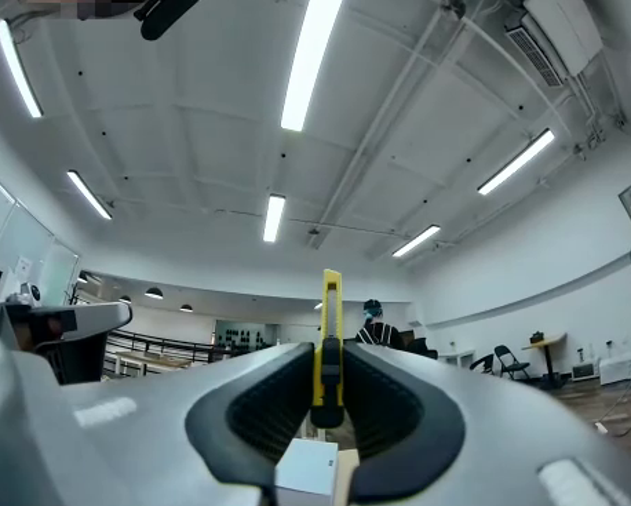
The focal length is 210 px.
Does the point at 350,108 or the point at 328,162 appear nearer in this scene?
the point at 350,108

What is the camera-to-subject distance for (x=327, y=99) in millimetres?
2132

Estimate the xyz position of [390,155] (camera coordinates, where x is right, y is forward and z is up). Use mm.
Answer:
(1030, 2575, 1350)

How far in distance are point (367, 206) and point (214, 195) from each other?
2.98 metres

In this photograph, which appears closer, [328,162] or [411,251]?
[328,162]

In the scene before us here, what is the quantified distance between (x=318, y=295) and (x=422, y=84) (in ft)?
14.26

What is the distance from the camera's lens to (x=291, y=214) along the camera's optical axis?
427.1 cm

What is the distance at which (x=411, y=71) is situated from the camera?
1651 mm

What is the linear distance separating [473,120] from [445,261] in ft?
11.46

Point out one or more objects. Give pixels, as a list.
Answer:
- knife (328,326)

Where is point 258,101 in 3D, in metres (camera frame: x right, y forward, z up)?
(-0.743, 2.190, 1.877)

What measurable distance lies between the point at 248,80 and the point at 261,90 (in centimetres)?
18.8

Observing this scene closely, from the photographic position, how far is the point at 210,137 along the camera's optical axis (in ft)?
8.69

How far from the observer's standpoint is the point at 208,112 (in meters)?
2.29

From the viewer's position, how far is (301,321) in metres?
7.76

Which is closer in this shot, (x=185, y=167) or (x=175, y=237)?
(x=185, y=167)

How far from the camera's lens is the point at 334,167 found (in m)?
3.13

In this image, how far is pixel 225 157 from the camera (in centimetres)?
300.3
